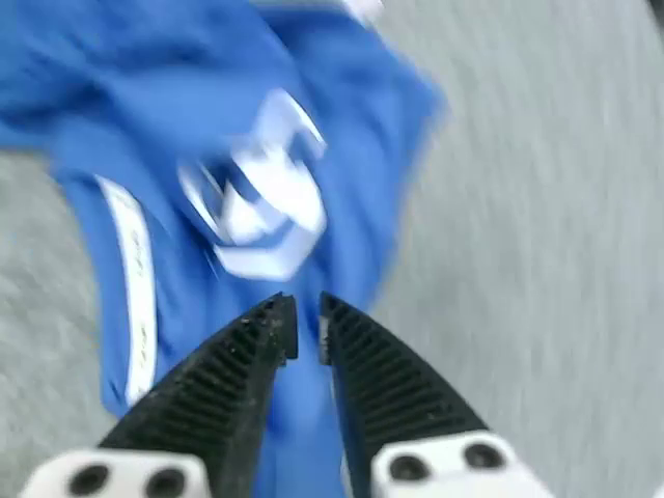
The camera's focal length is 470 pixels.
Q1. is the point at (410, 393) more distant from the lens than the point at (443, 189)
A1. no

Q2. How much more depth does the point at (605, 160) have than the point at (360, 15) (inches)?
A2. From the viewpoint, the point at (605, 160) is farther than the point at (360, 15) by approximately 3.3 in.

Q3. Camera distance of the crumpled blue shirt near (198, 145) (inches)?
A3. The depth of the crumpled blue shirt near (198, 145) is 8.4 in.

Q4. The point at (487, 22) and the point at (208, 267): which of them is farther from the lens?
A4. Comparing how far the point at (487, 22) and the point at (208, 267) are from the camera, the farther is the point at (487, 22).

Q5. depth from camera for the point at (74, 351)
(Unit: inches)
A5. The distance between the lens and the point at (74, 351) is 9.3 in.

